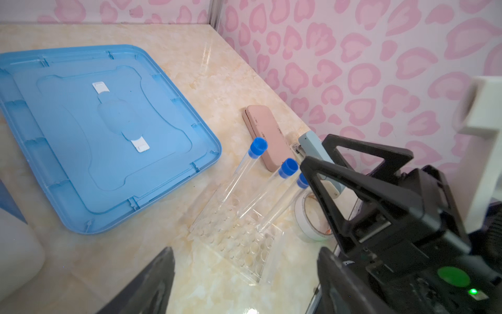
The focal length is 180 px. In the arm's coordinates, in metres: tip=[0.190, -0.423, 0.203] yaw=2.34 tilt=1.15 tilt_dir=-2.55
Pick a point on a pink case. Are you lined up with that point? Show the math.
Pink case: pixel (262, 124)
Where the gripper would land, going straight down: (189, 283)
Gap right in the picture ≈ 0.107 m
Gap up in the picture ≈ 0.283 m
Picture right, in the arm's axes = (cos(yaw), sin(yaw)) = (cos(2.34), sin(2.34)) = (-0.696, 0.718)
Picture up, in the arm's axes = (-sin(yaw), cos(yaw)) = (-0.718, -0.696)
Move = gap right * picture right + gap up * picture up = 0.107 * (-0.696, 0.718) + 0.283 * (-0.718, -0.696) = (-0.278, -0.120) m
New position = tip + move = (0.190, -0.423) + (-0.278, -0.120) = (-0.088, -0.543) m
Length of the move = sqrt((-0.278)^2 + (-0.120)^2) = 0.303 m
Lined up (within 0.02 m)? 0.303 >= 0.02, so no
